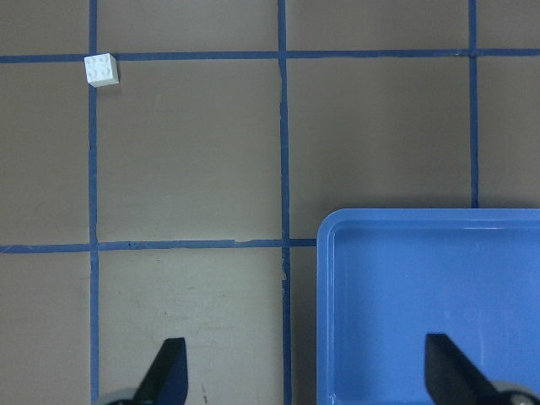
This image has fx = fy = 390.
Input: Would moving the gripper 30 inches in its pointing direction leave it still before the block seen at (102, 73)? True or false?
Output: false
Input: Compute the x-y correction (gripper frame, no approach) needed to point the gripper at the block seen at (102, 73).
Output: 21.9 centimetres to the left, 17.8 centimetres up
